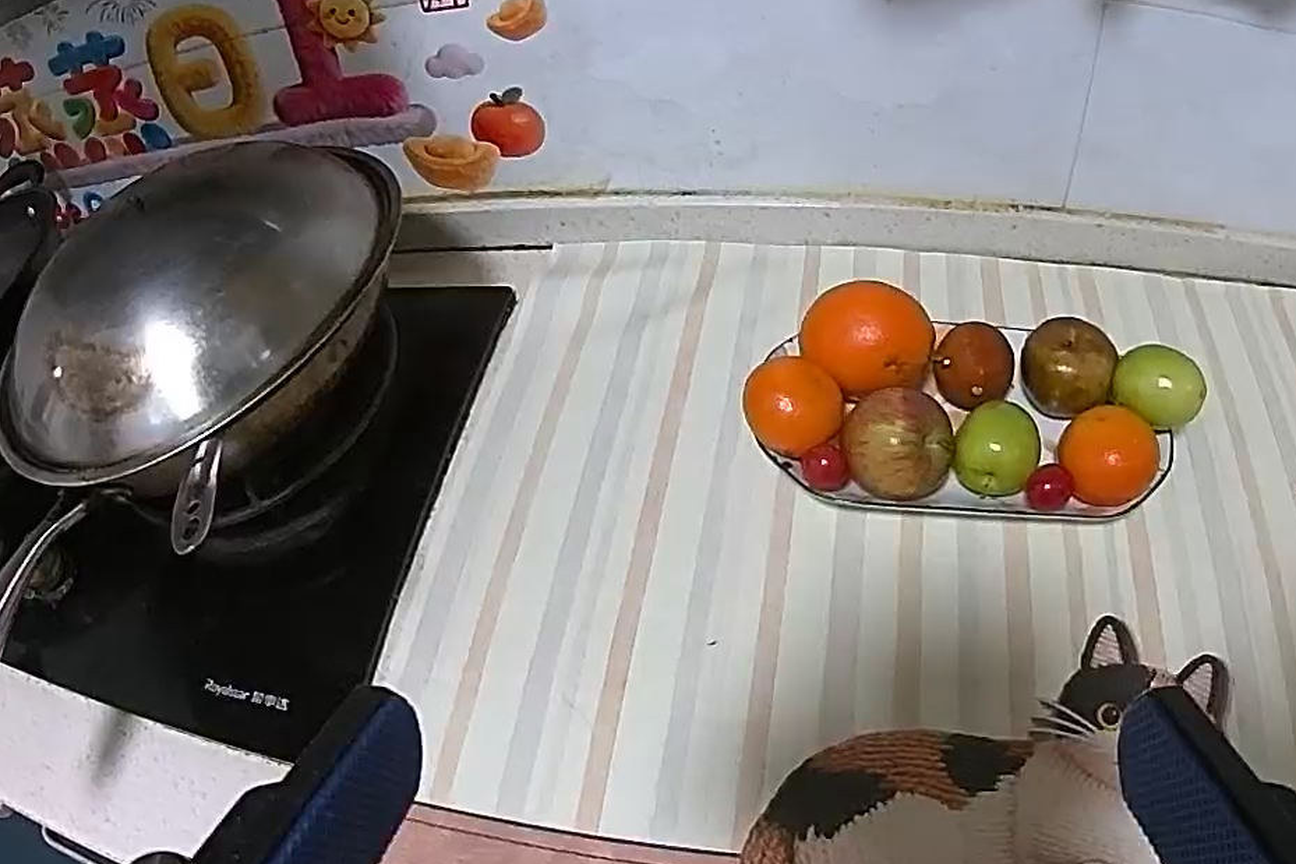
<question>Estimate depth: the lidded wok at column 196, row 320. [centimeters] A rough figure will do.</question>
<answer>40 cm</answer>
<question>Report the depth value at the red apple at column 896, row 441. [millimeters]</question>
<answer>478 mm</answer>
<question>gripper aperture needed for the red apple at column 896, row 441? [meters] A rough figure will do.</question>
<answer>0.07 m</answer>
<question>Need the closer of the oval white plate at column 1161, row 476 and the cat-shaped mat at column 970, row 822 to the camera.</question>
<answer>the cat-shaped mat</answer>
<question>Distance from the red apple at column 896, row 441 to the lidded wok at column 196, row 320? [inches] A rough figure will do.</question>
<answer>16 in</answer>
